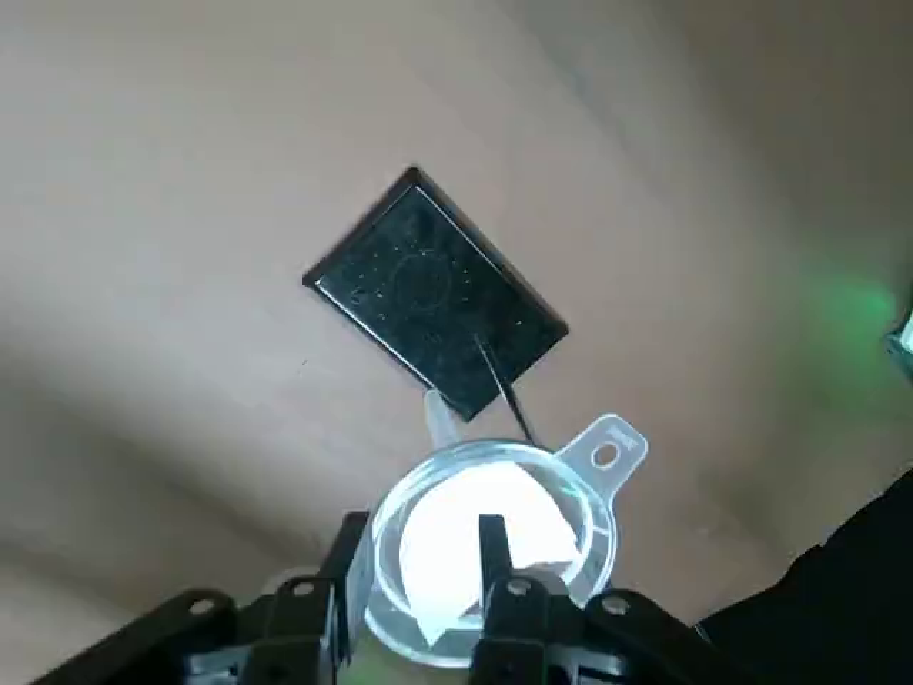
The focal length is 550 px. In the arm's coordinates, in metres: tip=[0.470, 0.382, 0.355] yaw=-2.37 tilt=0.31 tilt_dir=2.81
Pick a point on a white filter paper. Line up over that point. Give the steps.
White filter paper: pixel (440, 564)
Where the gripper would land: (422, 494)
Error right in the image ≈ 0.005 m
Error up in the image ≈ -0.024 m
Image right, in the arm's axes = (cos(yaw), sin(yaw)) = (cos(-2.37), sin(-2.37)) = (-0.717, -0.697)
Image up, in the arm's axes = (-sin(yaw), cos(yaw)) = (0.697, -0.717)
Move = error right · image right + error up · image up = 0.005 · (-0.717, -0.697) + (-0.024) · (0.697, -0.717) = (-0.020, 0.014) m
Target = tip + move = (0.470, 0.382) + (-0.020, 0.014) = (0.450, 0.396) m
Length of the move = √((-0.020)² + 0.014²) = 0.024 m
Lined up before the move (within 0.02 m)? 0.024 ≥ 0.02, so no
